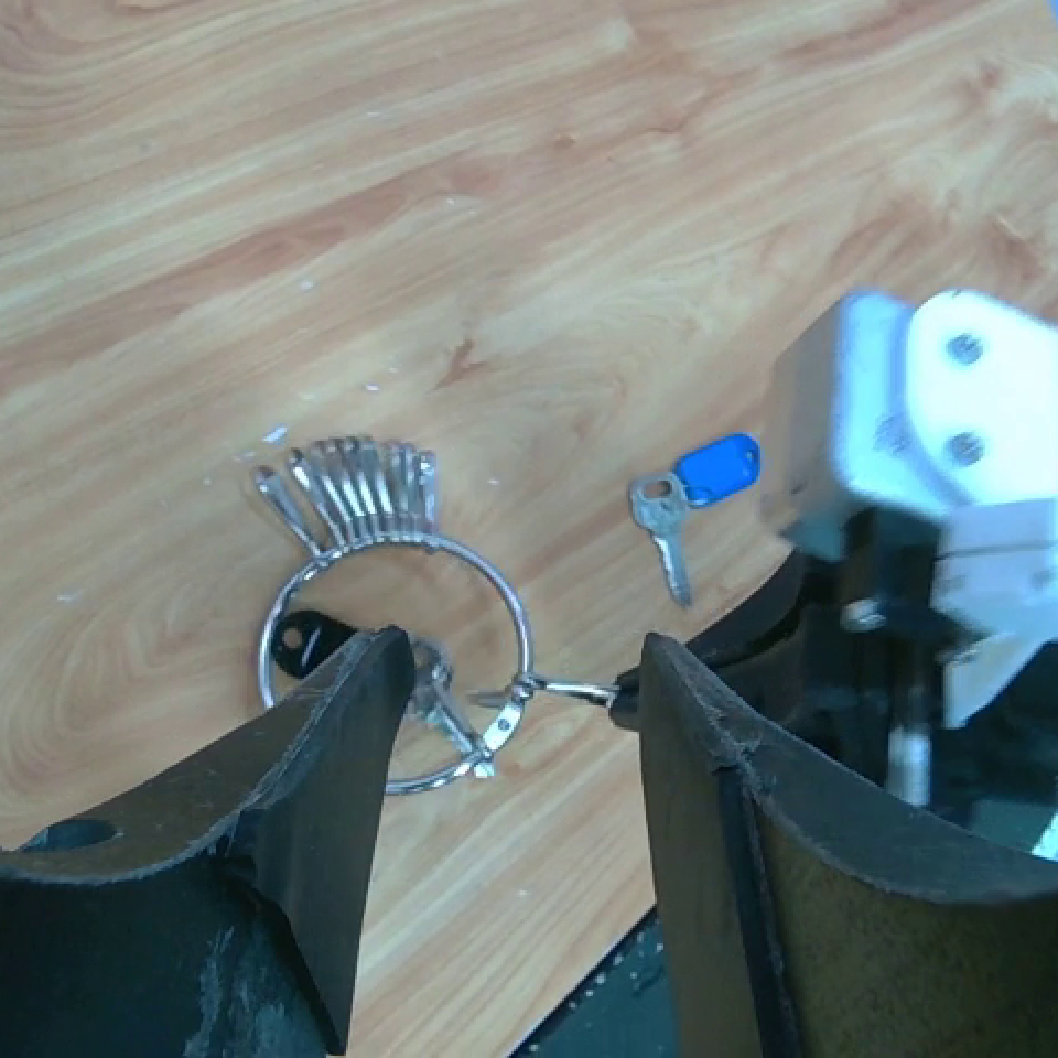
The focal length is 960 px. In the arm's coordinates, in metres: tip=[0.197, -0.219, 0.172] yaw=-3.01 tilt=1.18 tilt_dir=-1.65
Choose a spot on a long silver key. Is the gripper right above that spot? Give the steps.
Long silver key: pixel (657, 494)
Going straight down, the gripper lands at: (273, 706)
Offset right in the image ≈ 0.145 m
Offset up in the image ≈ 0.088 m
Image right, in the arm's axes = (cos(yaw), sin(yaw)) = (cos(-3.01), sin(-3.01)) = (-0.991, -0.131)
Image up, in the arm's axes = (-sin(yaw), cos(yaw)) = (0.131, -0.991)
Move = offset right · image right + offset up · image up = 0.145 · (-0.991, -0.131) + 0.088 · (0.131, -0.991) = (-0.132, -0.106) m
New position = tip + move = (0.197, -0.219) + (-0.132, -0.106) = (0.065, -0.325) m
Distance to move = √((-0.132)² + (-0.106)²) = 0.169 m
Lined up (within 0.02 m)? 0.169 ≥ 0.02, so no
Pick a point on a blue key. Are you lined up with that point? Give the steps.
Blue key: pixel (715, 468)
Going straight down, the gripper lands at: (273, 706)
Offset right in the image ≈ 0.171 m
Offset up in the image ≈ 0.101 m
Image right, in the arm's axes = (cos(yaw), sin(yaw)) = (cos(-3.01), sin(-3.01)) = (-0.991, -0.131)
Image up, in the arm's axes = (-sin(yaw), cos(yaw)) = (0.131, -0.991)
Move = offset right · image right + offset up · image up = 0.171 · (-0.991, -0.131) + 0.101 · (0.131, -0.991) = (-0.156, -0.122) m
New position = tip + move = (0.197, -0.219) + (-0.156, -0.122) = (0.041, -0.341) m
Distance to move = √((-0.156)² + (-0.122)²) = 0.198 m
Lined up (within 0.02 m)? 0.198 ≥ 0.02, so no
